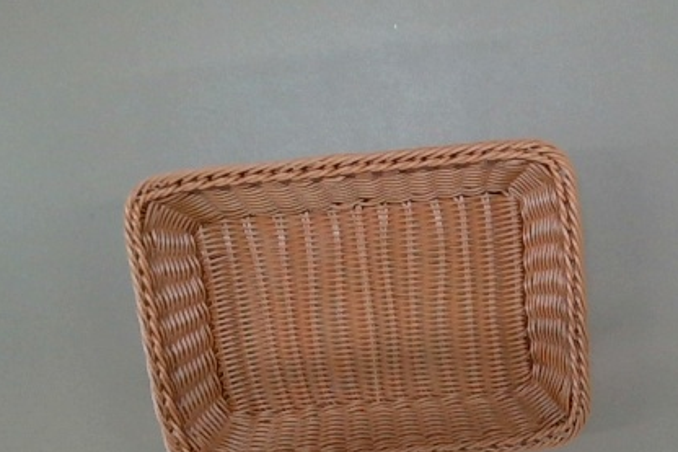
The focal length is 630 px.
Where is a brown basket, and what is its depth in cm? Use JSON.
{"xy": [349, 310], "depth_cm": 54.2}
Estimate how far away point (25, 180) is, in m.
0.519
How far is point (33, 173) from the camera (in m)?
0.518
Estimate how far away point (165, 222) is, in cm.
49.1
